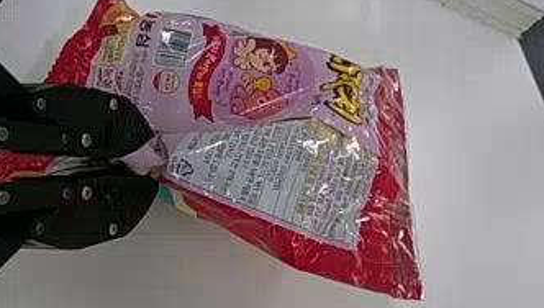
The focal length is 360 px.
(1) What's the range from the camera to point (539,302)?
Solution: 304 millimetres.
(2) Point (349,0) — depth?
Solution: 431 millimetres.
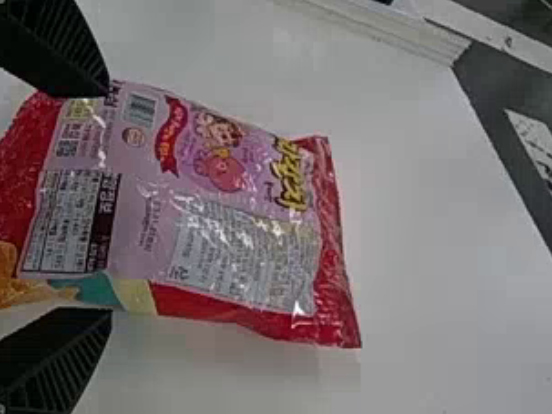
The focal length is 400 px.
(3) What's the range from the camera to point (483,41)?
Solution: 3209 millimetres.
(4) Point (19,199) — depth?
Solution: 194 millimetres.
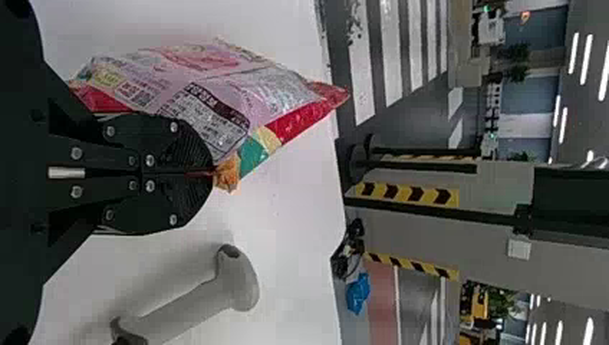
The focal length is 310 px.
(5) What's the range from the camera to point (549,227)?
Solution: 1242 millimetres.
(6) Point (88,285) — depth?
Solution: 283 millimetres.
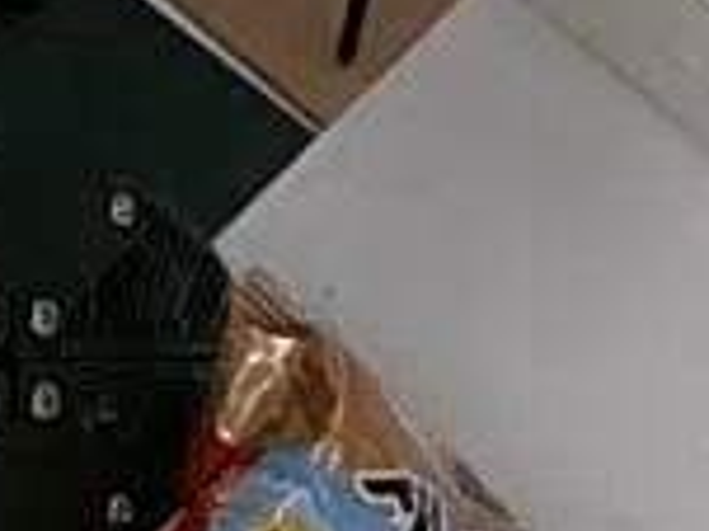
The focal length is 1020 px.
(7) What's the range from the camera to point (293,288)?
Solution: 241 millimetres.
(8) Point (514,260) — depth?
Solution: 259 millimetres.
